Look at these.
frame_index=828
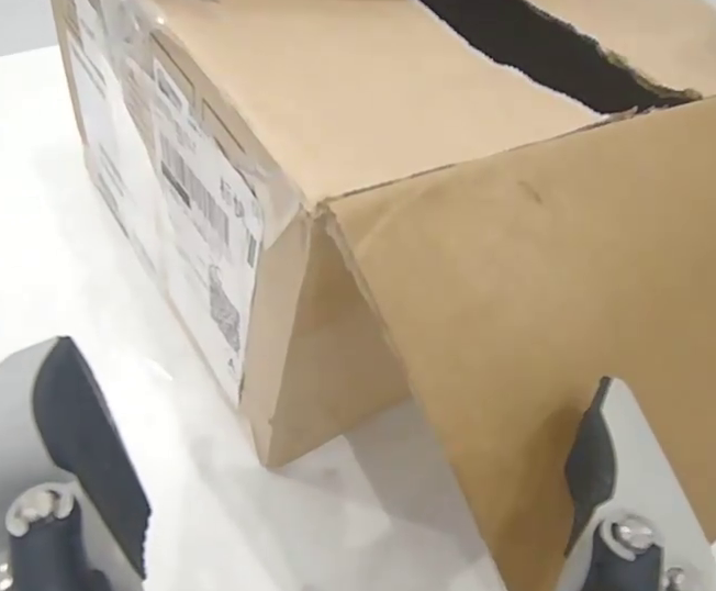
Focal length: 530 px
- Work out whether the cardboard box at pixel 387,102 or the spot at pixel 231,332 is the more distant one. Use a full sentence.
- Between the cardboard box at pixel 387,102 and the spot at pixel 231,332, the greater distance from the camera belongs to the spot at pixel 231,332.
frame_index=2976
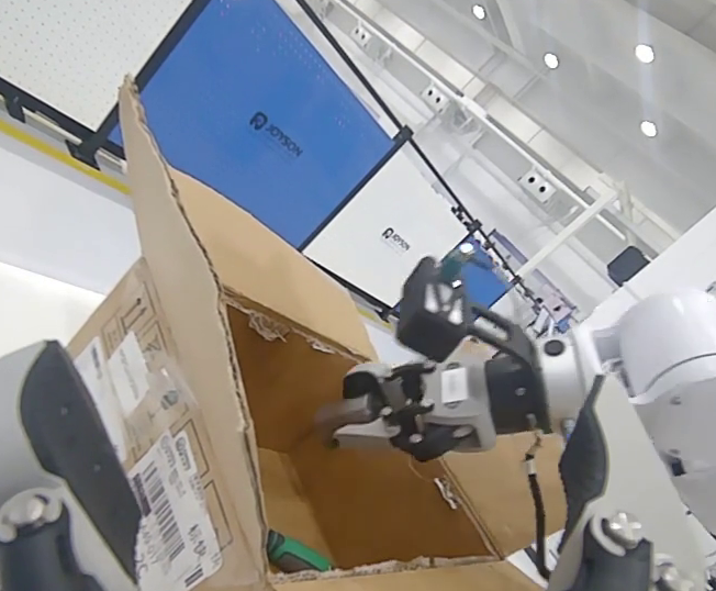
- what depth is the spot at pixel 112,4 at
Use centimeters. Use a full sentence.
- From the lens, the spot at pixel 112,4 is about 203.5 cm away.
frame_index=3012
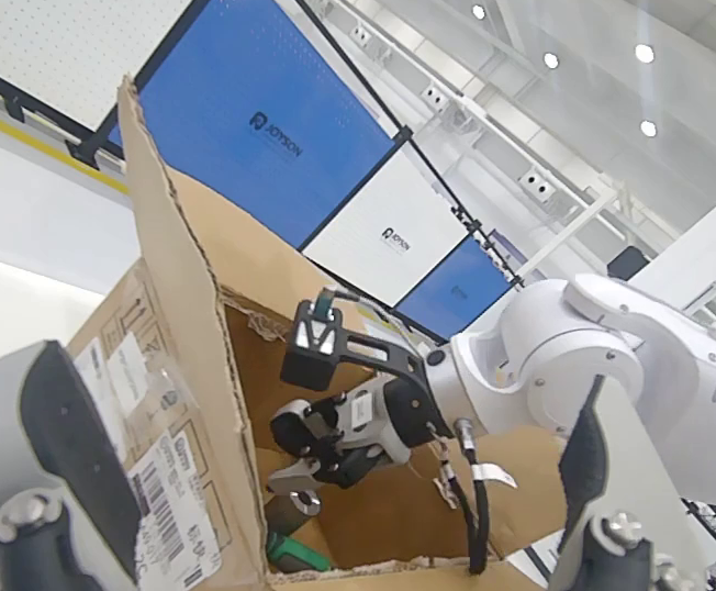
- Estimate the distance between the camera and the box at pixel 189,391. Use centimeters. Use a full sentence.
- In this image, the depth of the box at pixel 189,391 is roughly 26.7 cm.
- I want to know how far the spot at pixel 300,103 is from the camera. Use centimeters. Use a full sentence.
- Relative to the camera, the spot at pixel 300,103 sits at a depth of 275.2 cm.
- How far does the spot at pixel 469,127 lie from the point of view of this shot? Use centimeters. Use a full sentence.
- The range from the camera to the spot at pixel 469,127 is 762.2 cm.
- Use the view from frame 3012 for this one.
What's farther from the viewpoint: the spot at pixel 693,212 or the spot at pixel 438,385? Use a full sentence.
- Of the spot at pixel 693,212 and the spot at pixel 438,385, the more remote from the camera is the spot at pixel 693,212.
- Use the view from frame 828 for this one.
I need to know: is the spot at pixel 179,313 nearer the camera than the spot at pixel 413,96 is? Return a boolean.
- false
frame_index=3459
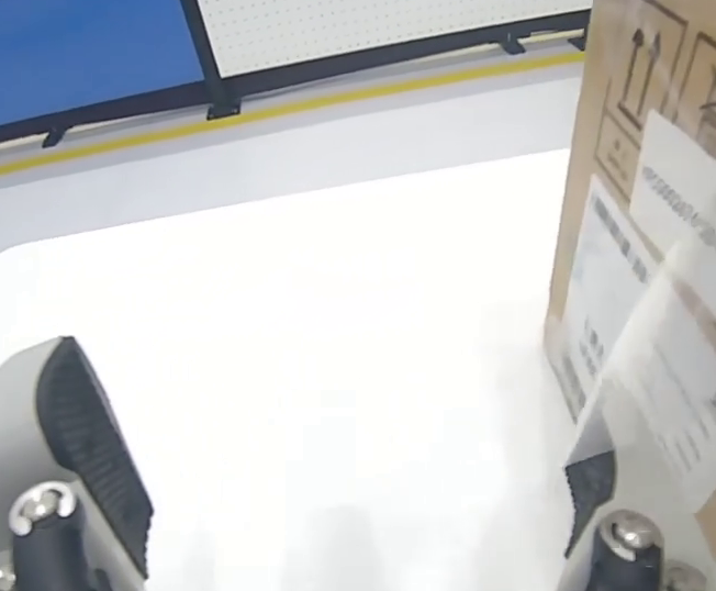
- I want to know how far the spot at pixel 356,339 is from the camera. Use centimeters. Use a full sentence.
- The distance from the camera to the spot at pixel 356,339 is 27.2 cm.
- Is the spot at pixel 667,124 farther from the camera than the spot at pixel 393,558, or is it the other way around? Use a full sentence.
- Comparing the spot at pixel 667,124 with the spot at pixel 393,558, the object at greater depth is the spot at pixel 393,558.
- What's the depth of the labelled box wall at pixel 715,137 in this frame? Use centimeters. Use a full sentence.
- From the viewpoint of this photo, the labelled box wall at pixel 715,137 is 11.4 cm away.
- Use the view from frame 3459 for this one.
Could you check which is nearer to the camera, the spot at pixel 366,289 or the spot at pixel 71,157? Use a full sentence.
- Of the spot at pixel 71,157 and the spot at pixel 366,289, the one nearer the lens is the spot at pixel 366,289.
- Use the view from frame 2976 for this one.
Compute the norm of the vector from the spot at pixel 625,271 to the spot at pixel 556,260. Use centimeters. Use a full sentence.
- The 3D distance between the spot at pixel 625,271 and the spot at pixel 556,260 comes to 89.0 cm.
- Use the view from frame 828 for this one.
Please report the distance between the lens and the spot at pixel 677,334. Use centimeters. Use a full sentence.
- Measured from the camera, the spot at pixel 677,334 is 14.8 cm away.
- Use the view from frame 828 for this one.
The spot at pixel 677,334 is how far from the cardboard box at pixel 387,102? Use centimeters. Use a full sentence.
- The cardboard box at pixel 387,102 and the spot at pixel 677,334 sit about 10.5 cm from each other.
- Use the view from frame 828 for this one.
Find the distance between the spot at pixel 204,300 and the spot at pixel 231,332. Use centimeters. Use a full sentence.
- The real-world distance between the spot at pixel 204,300 and the spot at pixel 231,332 is approximately 2.5 cm.
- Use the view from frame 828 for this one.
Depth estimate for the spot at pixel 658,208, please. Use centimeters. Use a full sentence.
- The distance between the lens and the spot at pixel 658,208 is 16.4 cm.
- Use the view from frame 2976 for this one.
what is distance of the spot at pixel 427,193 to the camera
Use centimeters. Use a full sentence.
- Judging by eye, the spot at pixel 427,193 is 371.0 cm from the camera.
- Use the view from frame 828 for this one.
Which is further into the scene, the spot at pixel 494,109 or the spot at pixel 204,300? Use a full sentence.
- Comparing the spot at pixel 494,109 with the spot at pixel 204,300, the object at greater depth is the spot at pixel 204,300.
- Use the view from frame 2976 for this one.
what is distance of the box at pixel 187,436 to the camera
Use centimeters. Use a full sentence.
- Seen from the camera, the box at pixel 187,436 lies at a depth of 26.1 cm.
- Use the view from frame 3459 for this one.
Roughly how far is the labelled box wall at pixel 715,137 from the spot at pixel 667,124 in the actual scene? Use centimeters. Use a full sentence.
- As the crow flies, the labelled box wall at pixel 715,137 to the spot at pixel 667,124 is 2.0 cm.
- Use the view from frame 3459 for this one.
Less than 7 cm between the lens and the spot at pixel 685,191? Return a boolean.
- false
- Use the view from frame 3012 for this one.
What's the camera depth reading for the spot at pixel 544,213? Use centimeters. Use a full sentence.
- The photo places the spot at pixel 544,213 at a depth of 745.3 cm.
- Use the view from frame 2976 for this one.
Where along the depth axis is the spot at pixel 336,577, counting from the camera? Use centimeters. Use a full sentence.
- From the lens, the spot at pixel 336,577 is about 25.1 cm away.
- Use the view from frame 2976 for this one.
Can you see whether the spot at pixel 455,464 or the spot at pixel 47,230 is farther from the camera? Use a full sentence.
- As for the spot at pixel 455,464 and the spot at pixel 47,230, the farther away is the spot at pixel 47,230.
